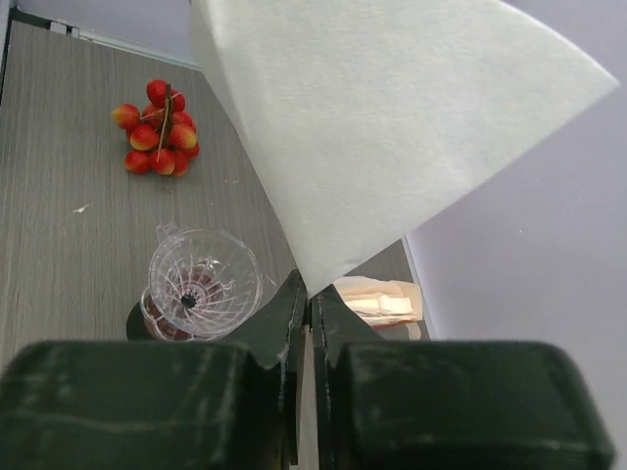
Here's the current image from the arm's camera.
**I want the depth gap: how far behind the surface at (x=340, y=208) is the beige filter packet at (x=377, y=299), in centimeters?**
Measured from the camera, the beige filter packet at (x=377, y=299) sits behind the surface at (x=340, y=208) by 46.7 centimeters.

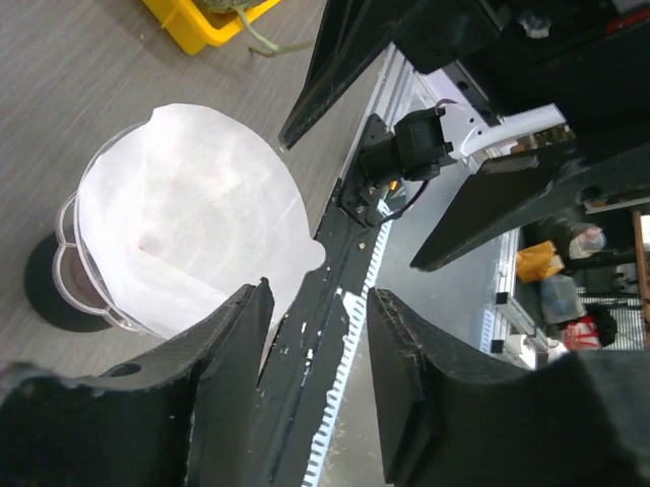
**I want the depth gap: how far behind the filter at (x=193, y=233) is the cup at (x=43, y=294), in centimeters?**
Measured from the camera, the cup at (x=43, y=294) sits behind the filter at (x=193, y=233) by 7.8 centimeters.

